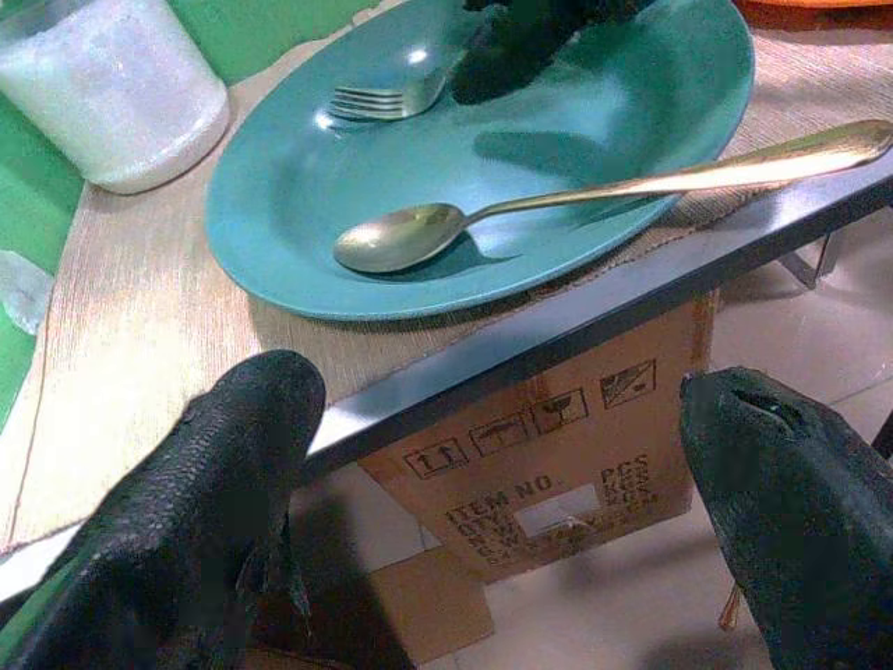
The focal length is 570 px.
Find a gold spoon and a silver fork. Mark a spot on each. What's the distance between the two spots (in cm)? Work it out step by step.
Gold spoon: at (405, 237), depth ~ 22.3 cm
Silver fork: at (352, 103), depth ~ 30.0 cm
Offset in the image plane ~ 9.0 cm
Depth offset = 30.0 - 22.3 = 7.7 cm
Distance = sqrt(offset in the image plane**2 + depth offset**2) = sqrt(9.0**2 + 7.7**2) = 11.8 cm
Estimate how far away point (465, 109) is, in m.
0.28
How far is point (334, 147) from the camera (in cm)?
29.1
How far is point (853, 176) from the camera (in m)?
0.19
